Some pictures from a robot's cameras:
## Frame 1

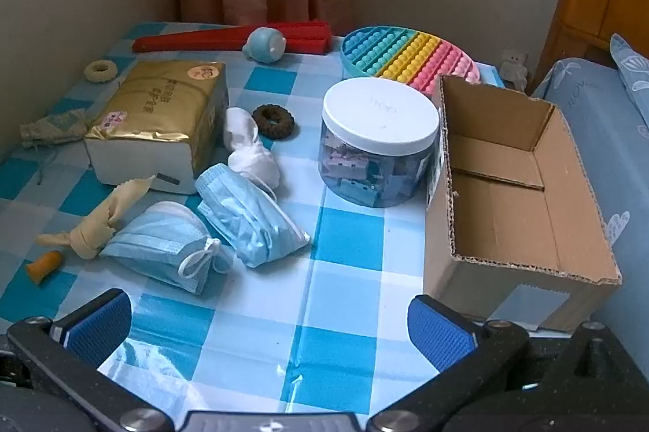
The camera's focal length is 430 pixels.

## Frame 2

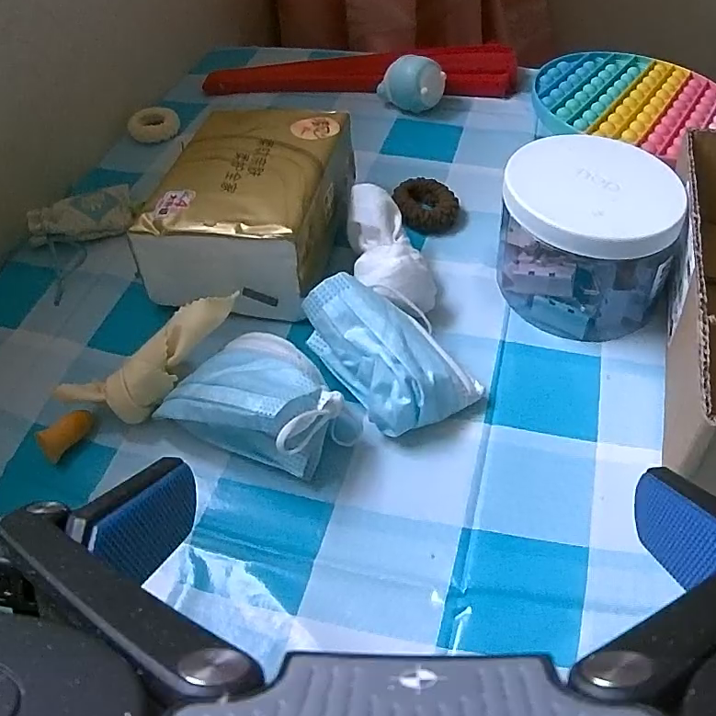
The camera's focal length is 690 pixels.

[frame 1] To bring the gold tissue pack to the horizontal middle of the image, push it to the right.
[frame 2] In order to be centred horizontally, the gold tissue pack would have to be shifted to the right.
